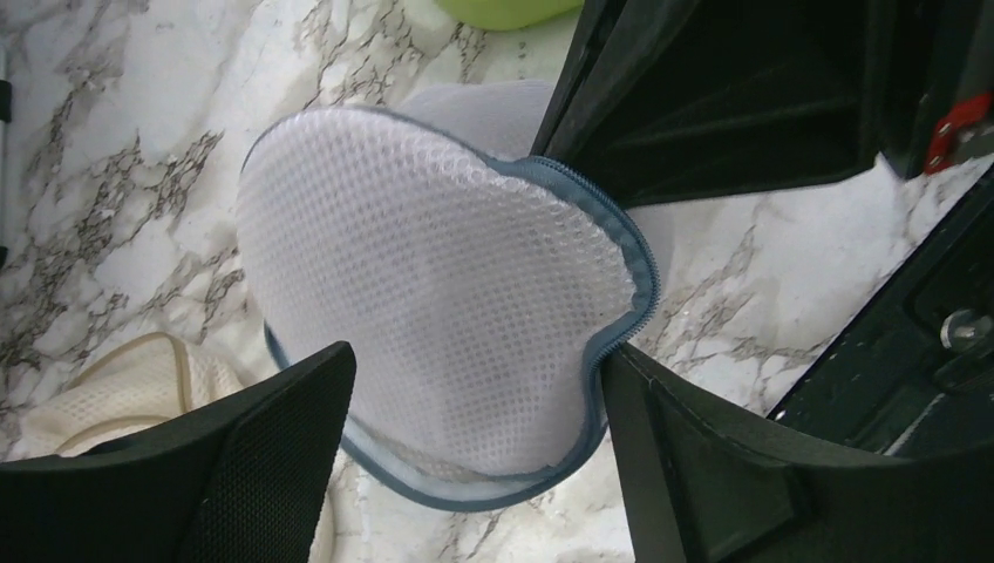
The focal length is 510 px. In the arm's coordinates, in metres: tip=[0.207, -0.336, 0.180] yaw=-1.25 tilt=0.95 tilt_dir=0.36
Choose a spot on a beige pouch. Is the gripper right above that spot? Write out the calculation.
Beige pouch: pixel (156, 378)
Where the gripper would land: (476, 351)
Gap right in the picture ≈ -0.201 m
Gap up in the picture ≈ -0.024 m
Picture right, in the arm's axes = (cos(yaw), sin(yaw)) = (cos(-1.25), sin(-1.25)) = (0.315, -0.949)
Picture up, in the arm's axes = (-sin(yaw), cos(yaw)) = (0.949, 0.315)
Move = gap right * picture right + gap up * picture up = -0.201 * (0.315, -0.949) + (-0.024) * (0.949, 0.315) = (-0.086, 0.183) m
Goal = tip + move = (0.207, -0.336) + (-0.086, 0.183) = (0.121, -0.153) m
Length of the move = sqrt((-0.086)^2 + 0.183^2) = 0.202 m
Lined up (within 0.02 m)? 0.202 >= 0.02, so no
